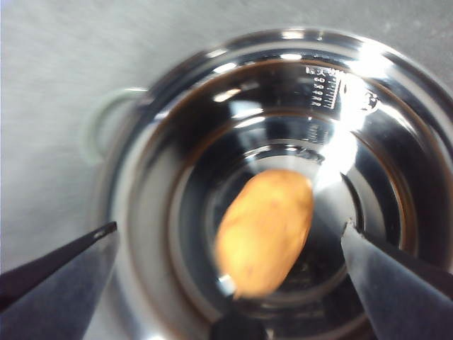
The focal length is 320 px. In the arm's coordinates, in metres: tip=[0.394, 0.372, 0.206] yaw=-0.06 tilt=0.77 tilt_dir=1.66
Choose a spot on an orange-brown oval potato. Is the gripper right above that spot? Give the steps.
Orange-brown oval potato: at (265, 228)
Spot straight below the gripper: (248, 255)
Error right in the picture ≈ 0.012 m
Error up in the picture ≈ 0.017 m
Picture right, in the arm's axes = (cos(yaw), sin(yaw)) = (cos(-0.06), sin(-0.06)) = (0.998, -0.060)
Picture up, in the arm's axes = (-sin(yaw), cos(yaw)) = (0.060, 0.998)
Move = error right * picture right + error up * picture up = 0.012 * (0.998, -0.060) + 0.017 * (0.060, 0.998) = (0.013, 0.016) m
Target = tip + move = (0.394, 0.372) + (0.013, 0.016) = (0.407, 0.388) m
Distance to move = sqrt(0.013^2 + 0.016^2) = 0.021 m
Lined up (within 0.02 m)? 0.021 >= 0.02, so no
